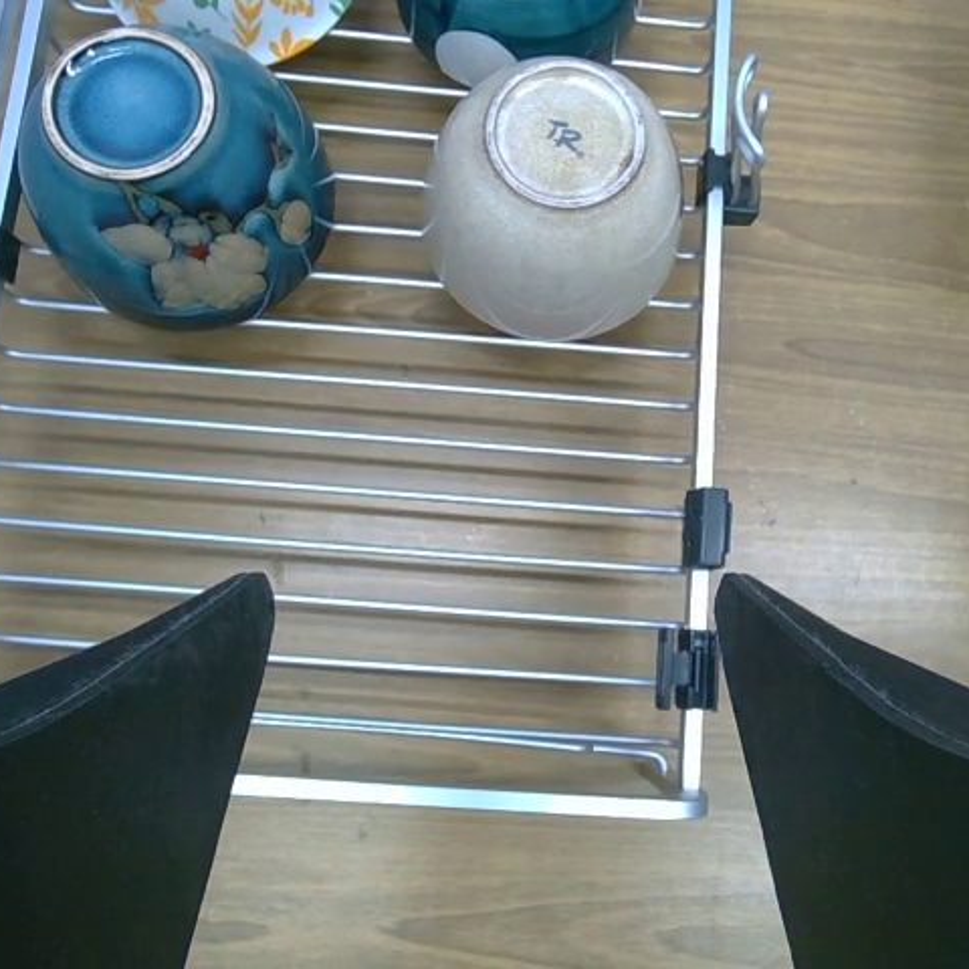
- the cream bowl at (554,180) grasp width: 10 centimetres.
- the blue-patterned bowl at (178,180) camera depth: 28 centimetres.
